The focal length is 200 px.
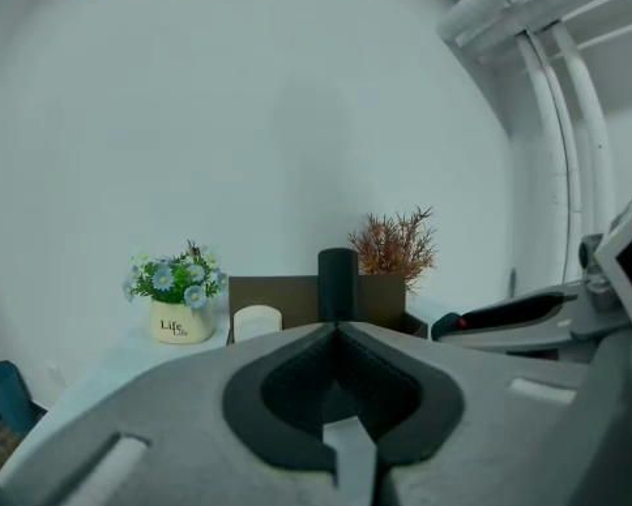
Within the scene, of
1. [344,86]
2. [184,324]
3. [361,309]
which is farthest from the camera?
[344,86]

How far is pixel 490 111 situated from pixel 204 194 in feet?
4.34

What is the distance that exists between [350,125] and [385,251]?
36.3 cm

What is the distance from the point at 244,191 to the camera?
0.43 m

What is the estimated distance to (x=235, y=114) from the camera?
1.330ft

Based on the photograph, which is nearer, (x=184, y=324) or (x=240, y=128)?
(x=184, y=324)

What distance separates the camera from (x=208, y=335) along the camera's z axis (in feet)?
1.16

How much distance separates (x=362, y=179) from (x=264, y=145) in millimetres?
271

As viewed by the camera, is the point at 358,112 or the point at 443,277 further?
the point at 443,277

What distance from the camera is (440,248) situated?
60.7cm

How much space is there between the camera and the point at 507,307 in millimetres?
120

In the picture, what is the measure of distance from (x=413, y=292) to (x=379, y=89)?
0.68 metres

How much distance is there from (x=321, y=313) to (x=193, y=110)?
543 mm

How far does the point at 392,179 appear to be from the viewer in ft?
1.73

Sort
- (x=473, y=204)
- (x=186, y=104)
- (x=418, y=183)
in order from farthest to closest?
(x=473, y=204) → (x=418, y=183) → (x=186, y=104)

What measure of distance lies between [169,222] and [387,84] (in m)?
0.76

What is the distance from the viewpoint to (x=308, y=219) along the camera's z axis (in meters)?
0.48

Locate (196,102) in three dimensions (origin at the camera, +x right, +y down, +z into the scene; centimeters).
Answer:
(-31.1, -36.5, 37.6)

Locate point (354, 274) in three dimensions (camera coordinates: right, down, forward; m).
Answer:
(0.046, 0.027, 0.235)

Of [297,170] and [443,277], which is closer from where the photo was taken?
[297,170]

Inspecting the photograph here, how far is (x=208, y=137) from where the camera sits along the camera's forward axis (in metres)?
0.40

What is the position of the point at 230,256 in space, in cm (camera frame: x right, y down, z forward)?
(-19.6, 1.0, 44.0)

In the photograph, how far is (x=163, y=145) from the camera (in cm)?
37.3
